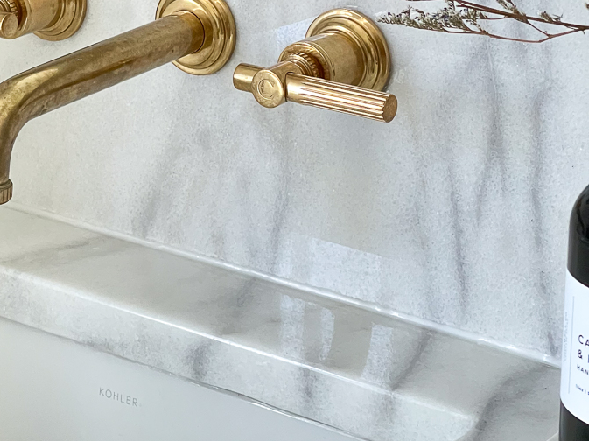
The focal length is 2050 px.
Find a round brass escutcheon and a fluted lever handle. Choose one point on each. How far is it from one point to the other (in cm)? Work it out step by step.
Round brass escutcheon: pixel (360, 41), depth ~ 129.4 cm
Fluted lever handle: pixel (8, 3), depth ~ 138.3 cm
Gap in the image plane ~ 22.9 cm
Depth gap = 138.3 - 129.4 = 8.9 cm
Straight-line distance = sqrt(gap in the image plane**2 + depth gap**2) = sqrt(22.9**2 + 8.9**2) = 24.6 cm
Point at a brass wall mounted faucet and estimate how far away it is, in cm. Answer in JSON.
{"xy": [87, 73], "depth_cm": 124.8}
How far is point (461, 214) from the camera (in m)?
1.288
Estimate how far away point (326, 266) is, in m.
1.351
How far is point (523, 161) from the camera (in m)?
1.259
